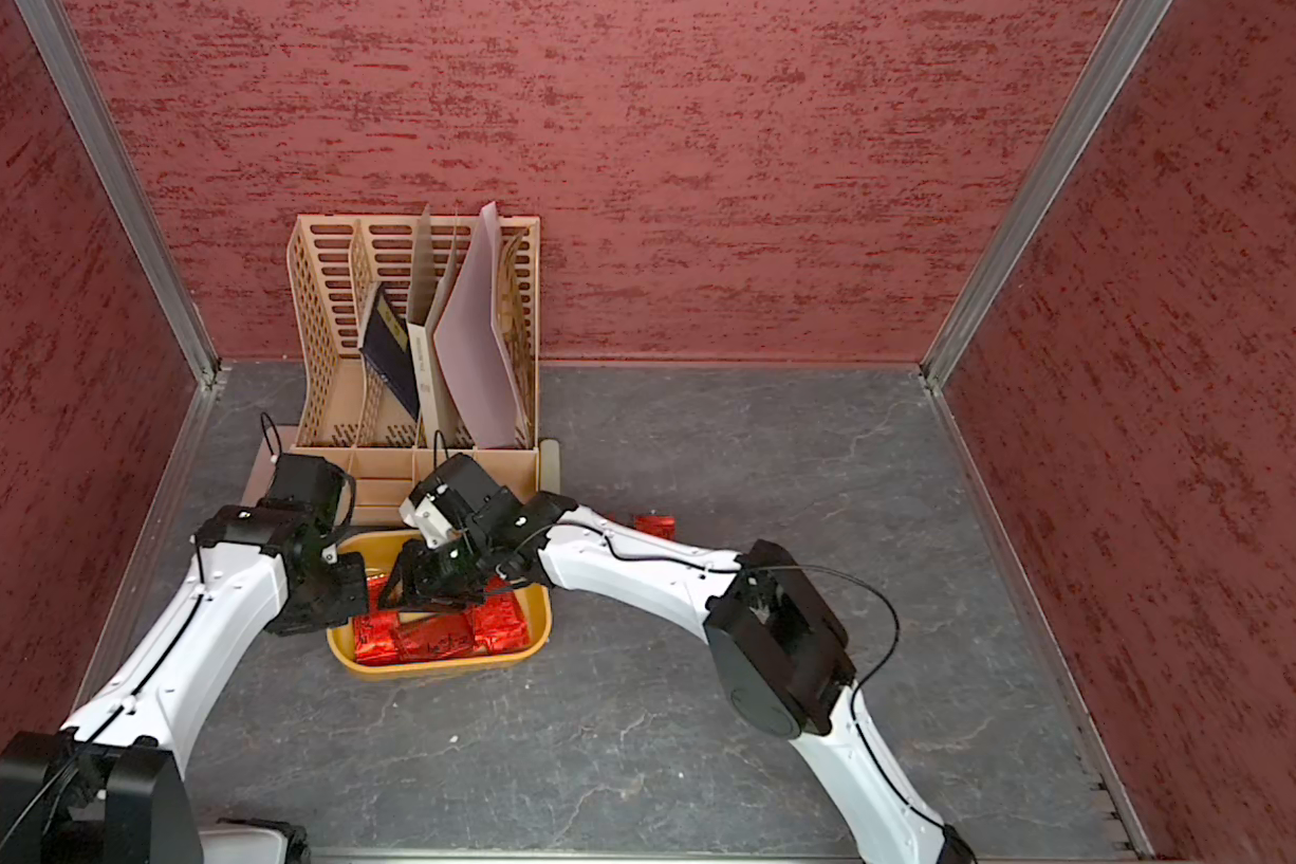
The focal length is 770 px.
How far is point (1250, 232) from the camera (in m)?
0.732
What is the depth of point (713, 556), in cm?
60.3
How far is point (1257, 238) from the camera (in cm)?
72.0
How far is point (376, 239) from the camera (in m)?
1.065
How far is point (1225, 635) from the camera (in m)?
0.751
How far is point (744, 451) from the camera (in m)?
1.129
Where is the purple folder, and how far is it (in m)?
(473, 341), 0.965 m
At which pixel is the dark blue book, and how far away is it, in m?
(386, 342), 1.015 m
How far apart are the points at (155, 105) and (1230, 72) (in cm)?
116.4
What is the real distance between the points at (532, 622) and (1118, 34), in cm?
93.4
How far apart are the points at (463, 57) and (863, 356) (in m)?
0.793
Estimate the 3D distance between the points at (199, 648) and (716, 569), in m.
0.371
